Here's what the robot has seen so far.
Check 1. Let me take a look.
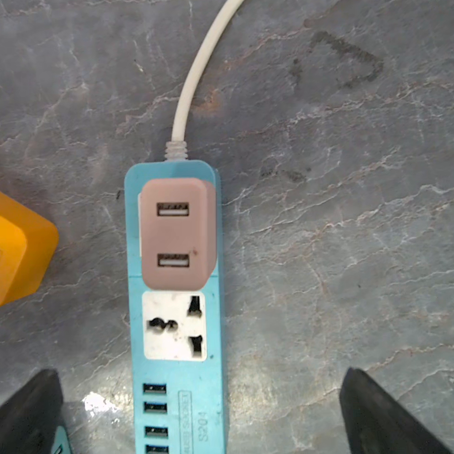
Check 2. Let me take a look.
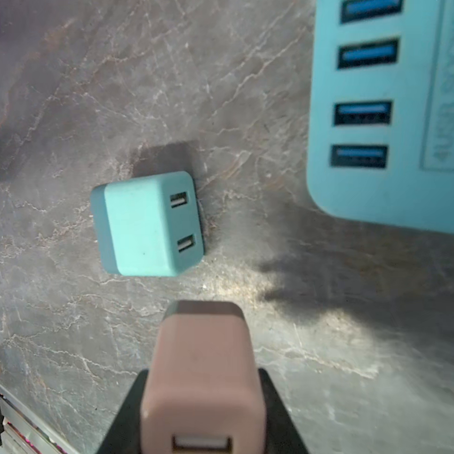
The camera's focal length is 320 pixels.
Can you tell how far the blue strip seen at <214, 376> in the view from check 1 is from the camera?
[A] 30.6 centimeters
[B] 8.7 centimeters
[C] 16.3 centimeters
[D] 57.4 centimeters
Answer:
[C]
